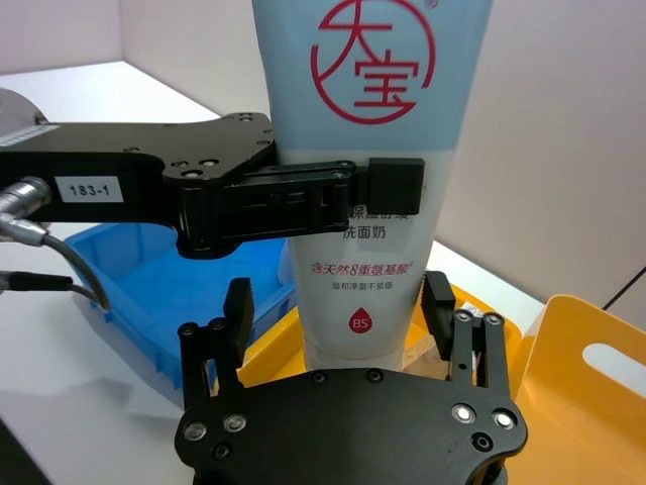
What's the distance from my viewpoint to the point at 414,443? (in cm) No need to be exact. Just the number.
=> 10
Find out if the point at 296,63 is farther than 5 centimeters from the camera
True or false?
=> true
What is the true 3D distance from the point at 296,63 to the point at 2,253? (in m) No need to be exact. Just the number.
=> 0.44
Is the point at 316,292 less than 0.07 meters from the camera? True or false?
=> false
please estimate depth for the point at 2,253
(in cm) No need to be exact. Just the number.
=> 40
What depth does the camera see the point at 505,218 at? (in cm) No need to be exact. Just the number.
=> 53
